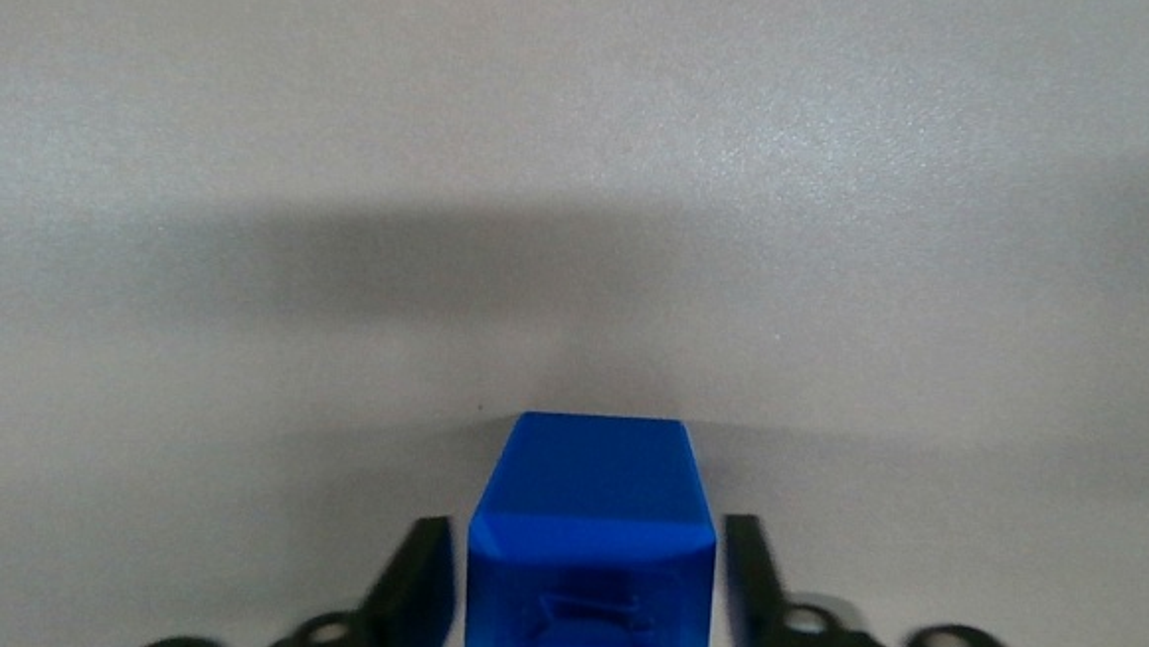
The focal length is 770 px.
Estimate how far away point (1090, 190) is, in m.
0.204
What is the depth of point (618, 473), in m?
0.164
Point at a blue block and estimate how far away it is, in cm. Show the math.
Position in the image: (590, 527)
Edges: (467, 576), (710, 586)
Size in pixels = √((710 - 467)² + (586 - 576)²) = 243 px
Physical size ≈ 4.4 cm
Depth = focal length · physical size / size in pixels = 770 · 4.4 / 243 = 13.9 cm
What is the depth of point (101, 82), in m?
0.197
